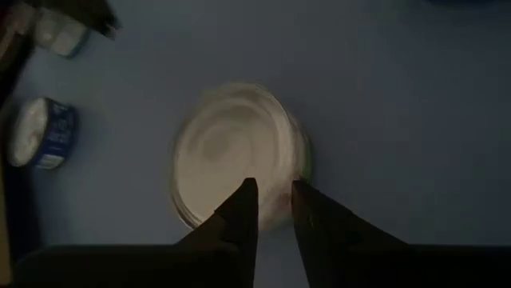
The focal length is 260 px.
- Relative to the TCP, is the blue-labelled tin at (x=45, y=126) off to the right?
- No
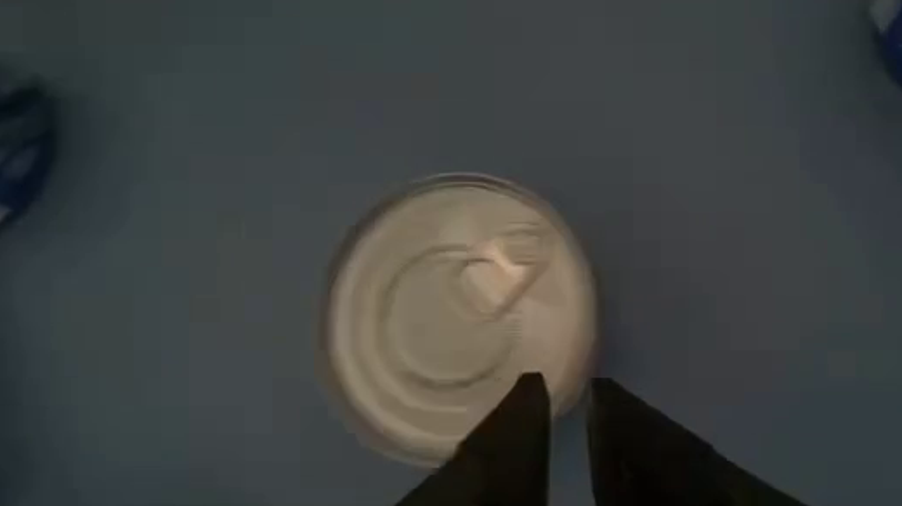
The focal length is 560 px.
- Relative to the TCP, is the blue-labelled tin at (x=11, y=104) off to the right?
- No
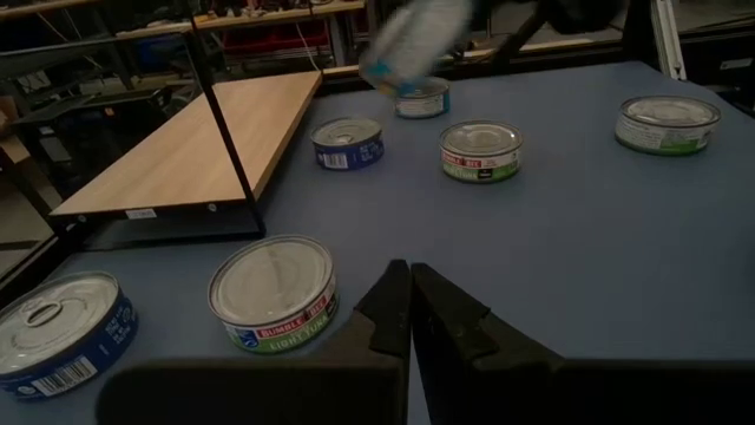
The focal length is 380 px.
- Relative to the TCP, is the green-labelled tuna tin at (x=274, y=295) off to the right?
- No
